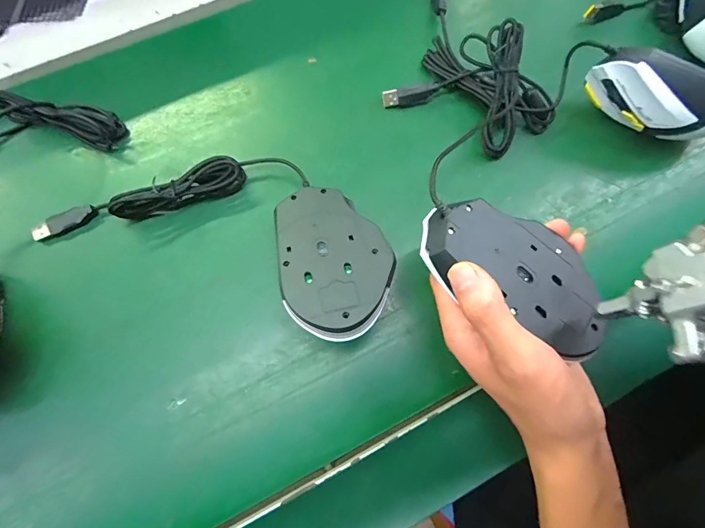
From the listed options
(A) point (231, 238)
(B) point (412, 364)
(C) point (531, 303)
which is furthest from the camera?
(A) point (231, 238)

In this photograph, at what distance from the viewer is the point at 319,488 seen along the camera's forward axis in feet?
0.808

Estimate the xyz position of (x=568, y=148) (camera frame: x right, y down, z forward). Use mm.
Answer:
(188, -101, 333)

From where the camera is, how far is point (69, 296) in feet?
0.986

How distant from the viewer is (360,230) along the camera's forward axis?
263 mm

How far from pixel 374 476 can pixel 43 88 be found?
428 millimetres

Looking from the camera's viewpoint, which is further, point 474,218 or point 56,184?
point 56,184

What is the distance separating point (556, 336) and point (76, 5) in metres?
0.513

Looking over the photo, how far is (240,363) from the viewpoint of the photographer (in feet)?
0.908

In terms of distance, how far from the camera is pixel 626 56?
0.892 feet

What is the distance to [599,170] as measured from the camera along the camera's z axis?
326 mm

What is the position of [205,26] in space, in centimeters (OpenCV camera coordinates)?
(-14.6, -23.6, 38.0)

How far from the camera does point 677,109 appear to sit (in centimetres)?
27.9

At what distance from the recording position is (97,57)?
1.171ft

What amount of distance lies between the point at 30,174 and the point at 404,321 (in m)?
0.337

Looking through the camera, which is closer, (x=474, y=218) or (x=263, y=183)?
(x=474, y=218)

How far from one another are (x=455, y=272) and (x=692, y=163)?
0.279m

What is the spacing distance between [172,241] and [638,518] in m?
0.387

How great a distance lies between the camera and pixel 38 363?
286 millimetres

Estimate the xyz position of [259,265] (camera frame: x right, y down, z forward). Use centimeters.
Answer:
(-7.3, 0.1, 29.8)

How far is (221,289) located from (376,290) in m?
0.130

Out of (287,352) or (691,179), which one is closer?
(287,352)

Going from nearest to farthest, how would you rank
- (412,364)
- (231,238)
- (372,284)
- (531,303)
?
(531,303)
(372,284)
(412,364)
(231,238)
